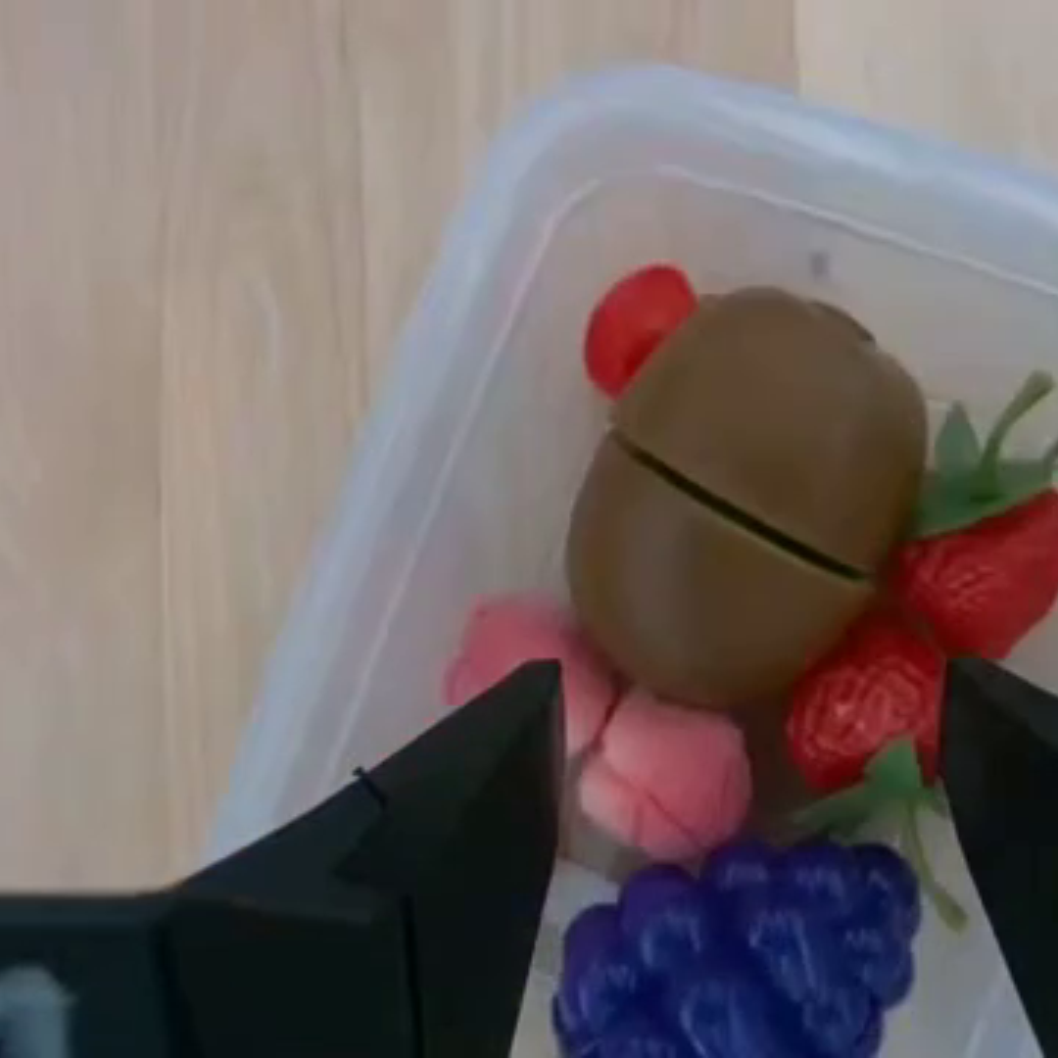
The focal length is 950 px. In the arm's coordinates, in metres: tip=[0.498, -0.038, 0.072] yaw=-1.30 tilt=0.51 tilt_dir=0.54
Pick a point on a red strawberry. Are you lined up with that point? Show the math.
Red strawberry: pixel (865, 700)
Going straight down, the gripper lands at: (762, 686)
Gap right in the image ≈ 0.016 m
Gap up in the image ≈ -0.002 m
Image right, in the arm's axes = (cos(yaw), sin(yaw)) = (cos(-1.30), sin(-1.30)) = (0.267, -0.964)
Image up, in the arm's axes = (-sin(yaw), cos(yaw)) = (0.964, 0.267)
Move = gap right × image right + gap up × image up = 0.016 × (0.267, -0.964) + (-0.002) × (0.964, 0.267) = (0.002, -0.016) m
Target = tip + move = (0.498, -0.038) + (0.002, -0.016) = (0.500, -0.054) m
Length of the move = √(0.002² + (-0.016)²) = 0.016 m
Lined up (within 0.02 m)? 0.016 < 0.02, so yes
